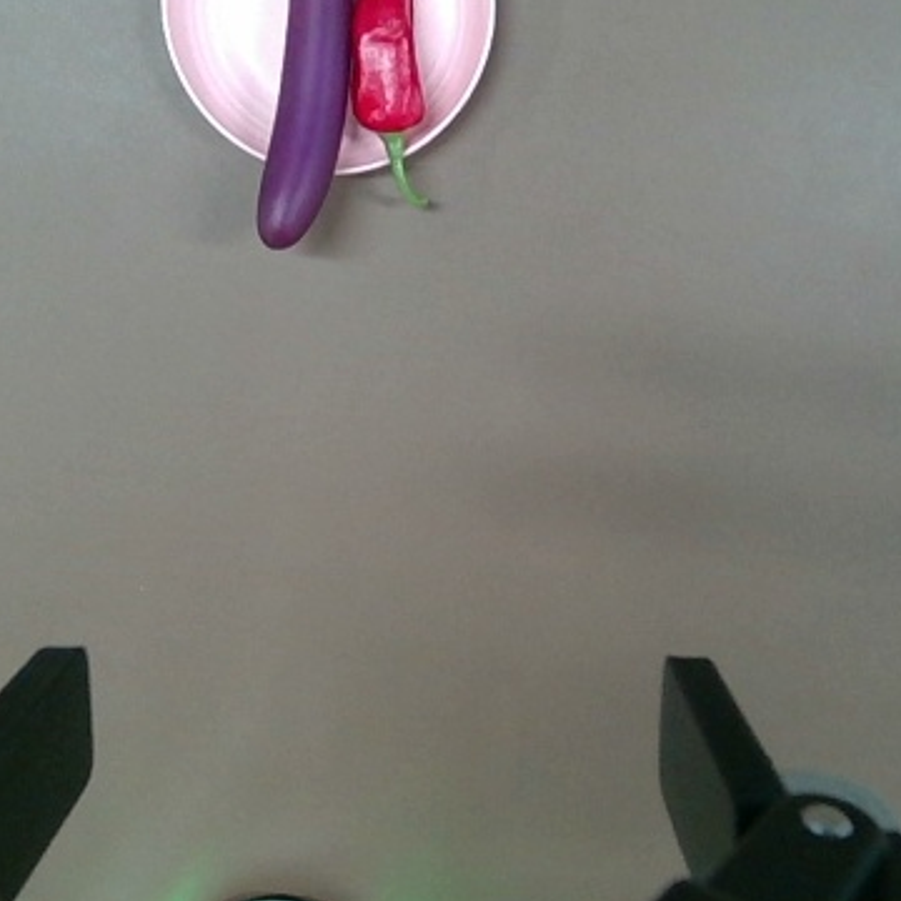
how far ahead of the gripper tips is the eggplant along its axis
40.0 cm.
